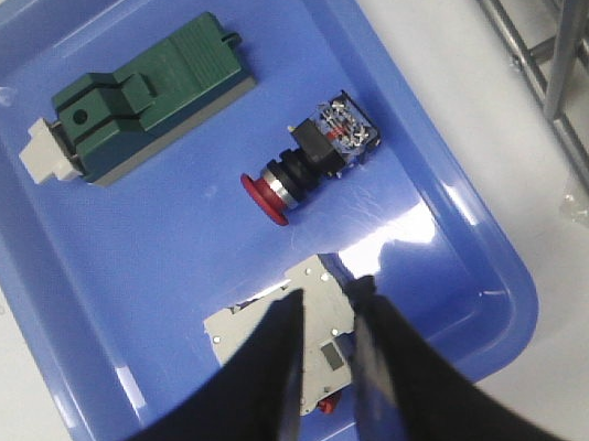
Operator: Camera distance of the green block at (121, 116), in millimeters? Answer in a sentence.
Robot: From the viewpoint of this photo, the green block at (121, 116) is 297mm away.
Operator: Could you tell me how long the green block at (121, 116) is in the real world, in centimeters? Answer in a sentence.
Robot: The longest visible dimension of the green block at (121, 116) is 11.7cm.
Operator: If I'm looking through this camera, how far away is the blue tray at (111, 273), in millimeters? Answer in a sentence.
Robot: Along the camera's viewing axis, the blue tray at (111, 273) is 335mm out.
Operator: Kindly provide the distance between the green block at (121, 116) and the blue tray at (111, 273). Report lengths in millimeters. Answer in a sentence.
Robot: The vector from the green block at (121, 116) to the blue tray at (111, 273) has a length of 100mm.
